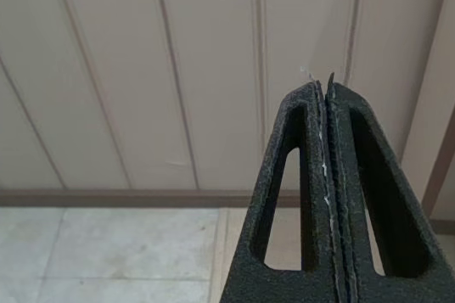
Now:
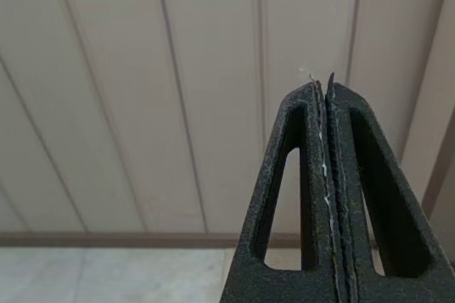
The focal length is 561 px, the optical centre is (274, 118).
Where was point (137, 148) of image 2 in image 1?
[117, 82]
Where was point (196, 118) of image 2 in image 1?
[183, 41]
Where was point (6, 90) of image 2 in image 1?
out of view
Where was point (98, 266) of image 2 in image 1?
[77, 227]
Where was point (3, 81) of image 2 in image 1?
out of view
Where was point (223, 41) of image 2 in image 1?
out of view
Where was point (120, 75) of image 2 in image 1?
out of view
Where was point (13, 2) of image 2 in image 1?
out of view
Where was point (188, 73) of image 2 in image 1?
out of view
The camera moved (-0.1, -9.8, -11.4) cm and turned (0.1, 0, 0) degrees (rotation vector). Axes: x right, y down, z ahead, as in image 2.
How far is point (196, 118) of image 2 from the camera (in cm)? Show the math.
In image 1: (183, 41)
Lens distortion: small
Corrected for the turn = (183, 41) rotated by (-0.1, 0, 0) degrees = (183, 42)
Parallax in y = 42 − 118 = -76 px
Pixels from centre = 42 − 118 = -76 px
Depth = (focal length × move down − pixels from centre × move ahead) ÷ parallax = (561 × (-9.8) − (-76) × (-11.4)) ÷ (-76) = (-5497.8 − 866.4) ÷ (-76) = -6364.2 ÷ (-76) = 83.7 cm
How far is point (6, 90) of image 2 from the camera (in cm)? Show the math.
In image 1: out of view, so can't triangulate
Depth by eye ≈ 79.6 cm
